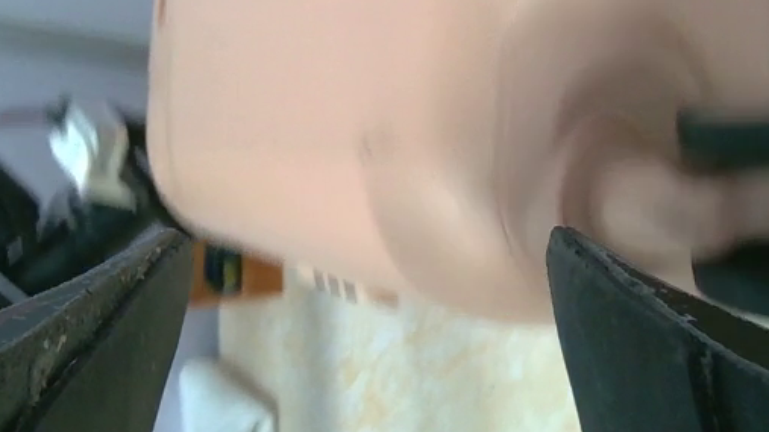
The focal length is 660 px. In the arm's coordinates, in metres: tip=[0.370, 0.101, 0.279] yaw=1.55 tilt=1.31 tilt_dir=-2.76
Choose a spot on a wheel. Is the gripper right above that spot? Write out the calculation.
Wheel: pixel (731, 141)
Where the gripper would land: (523, 250)
Error right in the image ≈ 0.040 m
Error up in the image ≈ 0.028 m
Image right, in the arm's axes = (cos(yaw), sin(yaw)) = (cos(1.55), sin(1.55)) = (0.021, 1.000)
Image up, in the arm's axes = (-sin(yaw), cos(yaw)) = (-1.000, 0.021)
Move = error right × image right + error up × image up = 0.040 × (0.021, 1.000) + 0.028 × (-1.000, 0.021) = (-0.027, 0.041) m
Goal = tip + move = (0.370, 0.101) + (-0.027, 0.041) = (0.343, 0.142) m
Length of the move = √((-0.027)² + 0.041²) = 0.049 m
Lined up (within 0.02 m)? 0.049 ≥ 0.02, so no
